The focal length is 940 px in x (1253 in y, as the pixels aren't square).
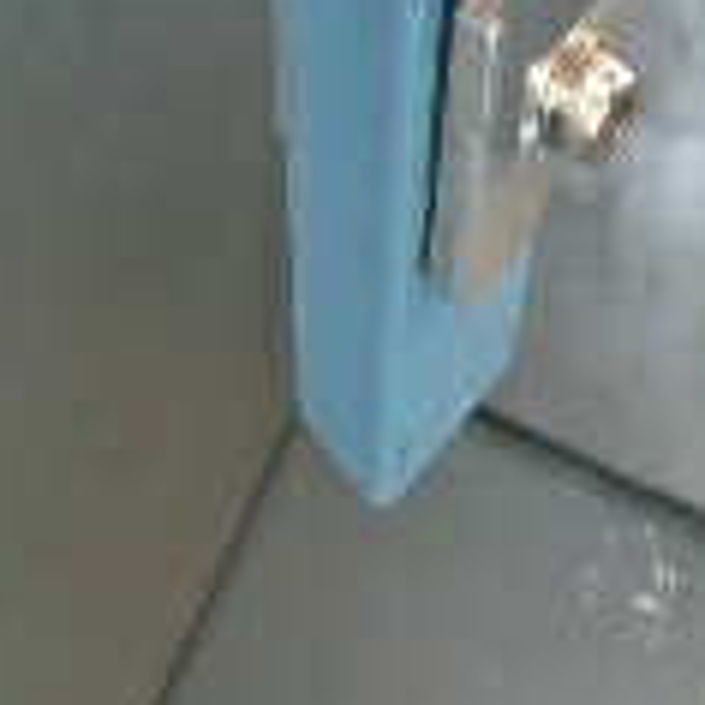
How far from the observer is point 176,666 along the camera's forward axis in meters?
0.391

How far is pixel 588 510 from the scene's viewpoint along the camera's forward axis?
1.439 ft

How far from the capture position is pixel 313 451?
1.478 feet

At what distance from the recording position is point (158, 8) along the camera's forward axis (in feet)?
1.379

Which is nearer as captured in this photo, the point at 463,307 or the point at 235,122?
the point at 463,307

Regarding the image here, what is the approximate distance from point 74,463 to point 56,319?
43 millimetres

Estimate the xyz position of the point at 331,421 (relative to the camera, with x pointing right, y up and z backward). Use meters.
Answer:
(-0.004, -0.010, -0.185)

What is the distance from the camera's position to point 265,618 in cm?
40.4

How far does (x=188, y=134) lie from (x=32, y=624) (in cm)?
17.6

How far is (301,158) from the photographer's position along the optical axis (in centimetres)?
15.6

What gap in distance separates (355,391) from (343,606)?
9.75 inches

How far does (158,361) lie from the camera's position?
397 millimetres

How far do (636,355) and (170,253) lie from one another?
0.707 feet

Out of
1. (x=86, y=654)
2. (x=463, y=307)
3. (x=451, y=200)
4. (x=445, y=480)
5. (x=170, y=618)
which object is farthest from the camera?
(x=445, y=480)

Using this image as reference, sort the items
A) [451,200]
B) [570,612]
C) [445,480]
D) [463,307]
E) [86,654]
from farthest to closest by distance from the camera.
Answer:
[445,480] → [570,612] → [86,654] → [463,307] → [451,200]

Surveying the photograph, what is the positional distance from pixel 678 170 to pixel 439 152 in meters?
0.320

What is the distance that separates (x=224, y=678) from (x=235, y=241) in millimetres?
149

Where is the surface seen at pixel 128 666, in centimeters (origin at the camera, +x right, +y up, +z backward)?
(-8.9, -9.3, -36.9)

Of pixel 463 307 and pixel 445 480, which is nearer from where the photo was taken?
pixel 463 307

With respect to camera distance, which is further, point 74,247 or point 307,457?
point 307,457

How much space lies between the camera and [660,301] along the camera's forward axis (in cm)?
43.2

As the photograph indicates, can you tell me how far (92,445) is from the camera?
0.369m

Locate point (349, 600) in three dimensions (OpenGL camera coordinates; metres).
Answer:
(-0.001, -0.082, -0.411)
